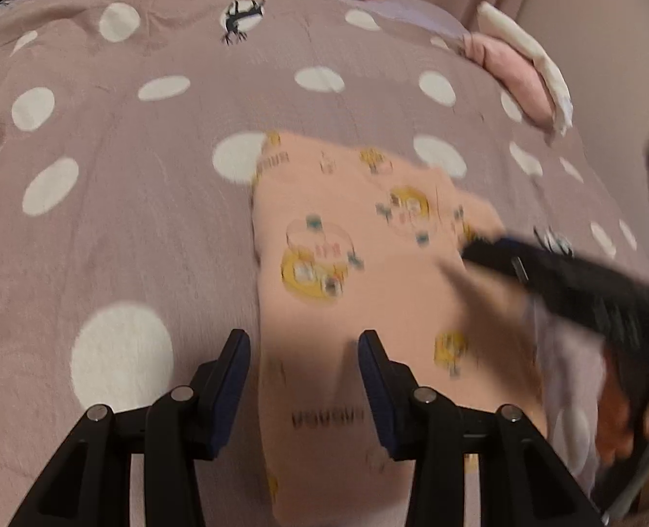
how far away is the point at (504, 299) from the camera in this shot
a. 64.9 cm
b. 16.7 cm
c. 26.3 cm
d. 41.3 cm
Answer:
b. 16.7 cm
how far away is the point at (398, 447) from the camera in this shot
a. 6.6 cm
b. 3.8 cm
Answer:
a. 6.6 cm
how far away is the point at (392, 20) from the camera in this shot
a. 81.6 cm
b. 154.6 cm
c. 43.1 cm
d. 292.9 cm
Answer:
c. 43.1 cm
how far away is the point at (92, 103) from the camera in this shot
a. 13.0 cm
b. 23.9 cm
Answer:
b. 23.9 cm
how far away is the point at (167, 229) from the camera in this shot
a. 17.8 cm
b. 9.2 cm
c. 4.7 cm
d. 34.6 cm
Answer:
a. 17.8 cm
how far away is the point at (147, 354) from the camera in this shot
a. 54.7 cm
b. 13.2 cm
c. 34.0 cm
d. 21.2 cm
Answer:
b. 13.2 cm
